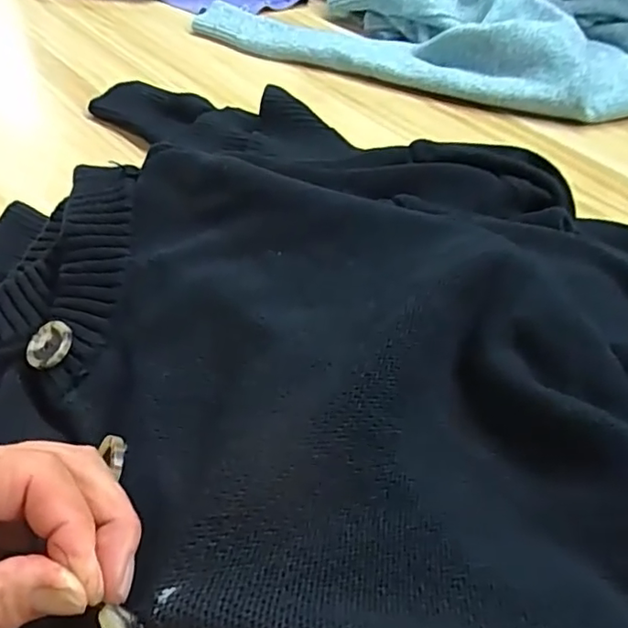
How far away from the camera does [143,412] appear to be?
258mm

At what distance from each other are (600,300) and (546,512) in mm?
132

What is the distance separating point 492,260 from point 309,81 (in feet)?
1.657

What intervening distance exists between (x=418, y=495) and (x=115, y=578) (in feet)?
0.374

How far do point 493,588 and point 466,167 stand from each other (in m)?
0.318

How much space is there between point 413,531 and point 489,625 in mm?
38

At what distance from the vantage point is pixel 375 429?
9.19 inches

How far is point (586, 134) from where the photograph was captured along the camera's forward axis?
2.278ft

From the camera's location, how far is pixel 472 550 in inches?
8.64

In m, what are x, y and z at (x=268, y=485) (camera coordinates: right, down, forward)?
(-0.017, 0.063, 0.215)

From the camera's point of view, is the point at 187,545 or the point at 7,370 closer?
the point at 187,545

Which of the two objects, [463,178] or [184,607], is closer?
[184,607]

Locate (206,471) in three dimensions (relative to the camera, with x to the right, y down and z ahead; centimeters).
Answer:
(-4.2, 6.1, 22.3)

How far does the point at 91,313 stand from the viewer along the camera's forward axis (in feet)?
1.005

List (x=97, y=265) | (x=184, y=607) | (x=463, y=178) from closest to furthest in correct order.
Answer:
(x=184, y=607), (x=97, y=265), (x=463, y=178)

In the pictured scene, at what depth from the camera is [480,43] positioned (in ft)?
2.352

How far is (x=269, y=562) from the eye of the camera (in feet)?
0.662

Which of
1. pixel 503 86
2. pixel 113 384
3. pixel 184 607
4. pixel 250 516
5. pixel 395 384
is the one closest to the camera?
pixel 184 607

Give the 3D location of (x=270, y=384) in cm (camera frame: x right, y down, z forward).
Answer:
(-1.9, 3.0, 24.8)

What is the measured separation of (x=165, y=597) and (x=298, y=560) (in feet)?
0.154

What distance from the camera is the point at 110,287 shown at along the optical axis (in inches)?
12.12

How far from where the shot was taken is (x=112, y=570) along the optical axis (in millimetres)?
189

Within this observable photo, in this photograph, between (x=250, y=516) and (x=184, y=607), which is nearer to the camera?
(x=184, y=607)
